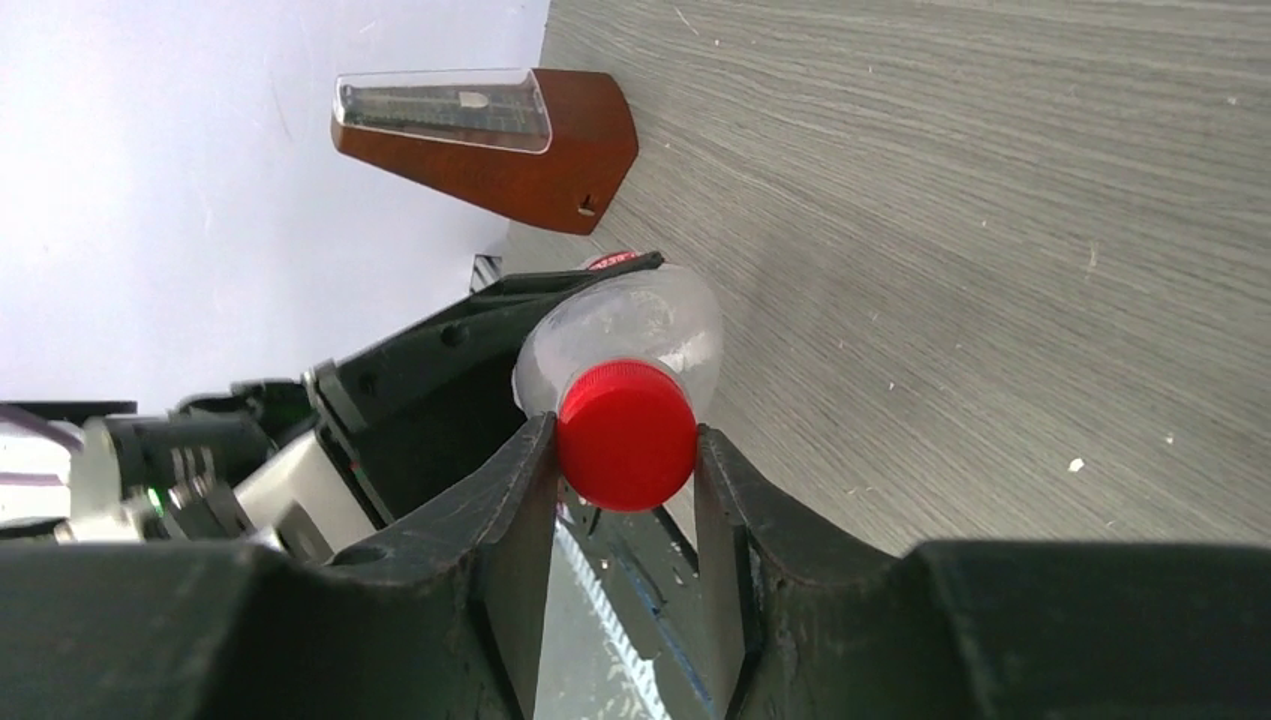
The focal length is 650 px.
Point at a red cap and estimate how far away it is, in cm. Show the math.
Position in the image: (628, 423)
Endpoints: (627, 360), (627, 510)
Apparent size = 510 - 360 = 150 px
Physical size ~ 3.1 cm
Distance = focal length * physical size / apparent size = 650 * 3.1 / 150 = 13.4 cm
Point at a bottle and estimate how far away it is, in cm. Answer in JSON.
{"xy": [646, 371], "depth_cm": 13.7}
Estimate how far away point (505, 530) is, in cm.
8.6
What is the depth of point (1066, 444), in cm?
22.7
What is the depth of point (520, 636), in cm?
10.0
